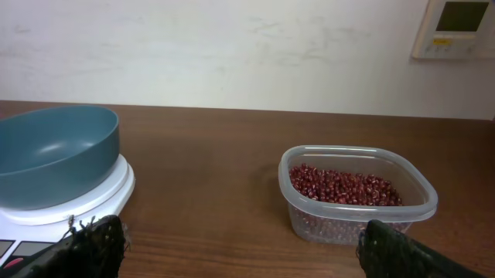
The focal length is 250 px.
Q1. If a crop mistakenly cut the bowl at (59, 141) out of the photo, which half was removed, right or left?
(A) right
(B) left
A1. (B) left

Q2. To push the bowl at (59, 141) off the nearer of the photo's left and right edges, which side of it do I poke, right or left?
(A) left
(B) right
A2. (B) right

